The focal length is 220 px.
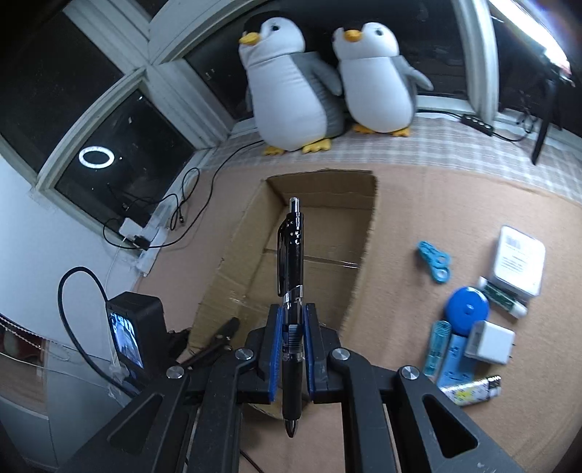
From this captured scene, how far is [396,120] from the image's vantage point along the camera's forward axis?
29.5cm

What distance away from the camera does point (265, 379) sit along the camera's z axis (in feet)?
0.223

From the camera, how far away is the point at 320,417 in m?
0.192

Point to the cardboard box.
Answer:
(361, 252)

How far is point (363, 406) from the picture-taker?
51 millimetres

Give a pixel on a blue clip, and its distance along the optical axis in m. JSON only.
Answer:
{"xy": [434, 262], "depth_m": 0.192}

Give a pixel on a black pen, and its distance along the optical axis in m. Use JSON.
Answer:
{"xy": [291, 247], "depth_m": 0.127}

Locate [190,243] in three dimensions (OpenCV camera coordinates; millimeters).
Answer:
(-212, -18, 436)

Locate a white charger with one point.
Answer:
[491, 341]

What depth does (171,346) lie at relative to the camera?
0.220m

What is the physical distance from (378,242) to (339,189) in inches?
3.28

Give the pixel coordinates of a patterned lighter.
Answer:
(473, 389)

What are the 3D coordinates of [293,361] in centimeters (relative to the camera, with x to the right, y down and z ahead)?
(0.1, 5.8, 11.0)

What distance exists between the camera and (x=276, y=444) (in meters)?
0.191

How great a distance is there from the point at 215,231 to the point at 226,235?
0.126 feet

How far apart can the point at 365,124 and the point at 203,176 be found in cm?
44.0

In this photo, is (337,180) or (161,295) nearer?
(337,180)

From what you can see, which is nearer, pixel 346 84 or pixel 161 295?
pixel 346 84

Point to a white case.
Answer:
(518,260)

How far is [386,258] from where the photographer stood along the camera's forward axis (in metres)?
0.245

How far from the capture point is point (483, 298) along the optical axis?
16.0 cm

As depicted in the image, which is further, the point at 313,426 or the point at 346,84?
the point at 346,84

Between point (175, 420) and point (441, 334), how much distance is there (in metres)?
0.208
